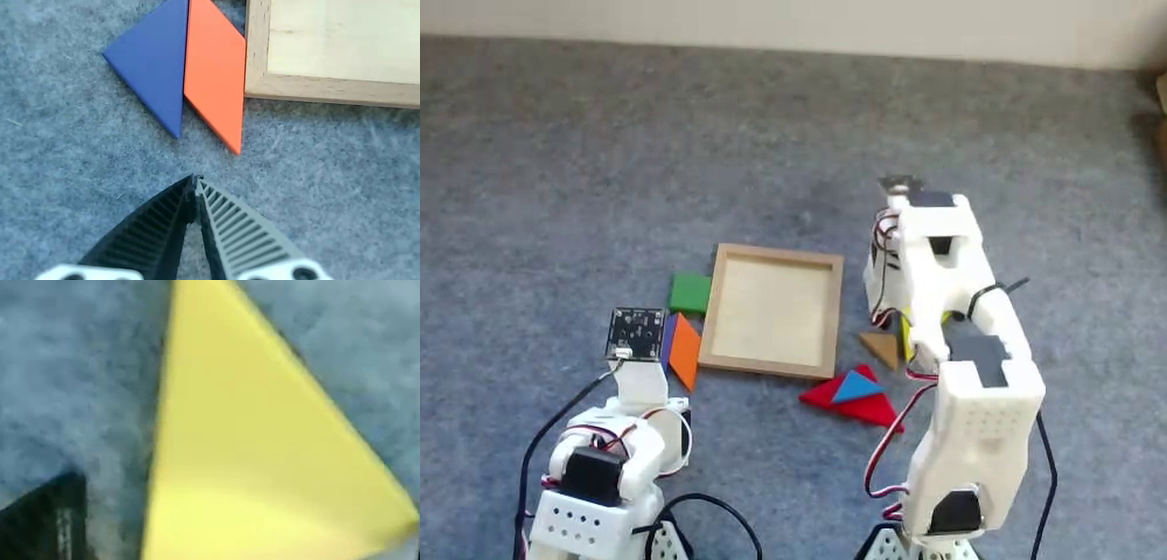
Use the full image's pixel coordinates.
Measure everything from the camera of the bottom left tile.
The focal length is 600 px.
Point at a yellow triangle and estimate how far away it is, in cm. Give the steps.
Pixel: (240, 459)
Edges: (154, 444), (391, 472)
Apparent span = sqrt((391 - 154)**2 + (472 - 444)**2) = 239 px
Physical span ~ 4.1 cm
Distance = focal length * physical span / apparent span = 600 * 4.1 / 239 = 10.3 cm
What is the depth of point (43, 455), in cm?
11.0
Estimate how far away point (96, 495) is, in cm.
11.4
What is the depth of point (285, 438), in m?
0.098
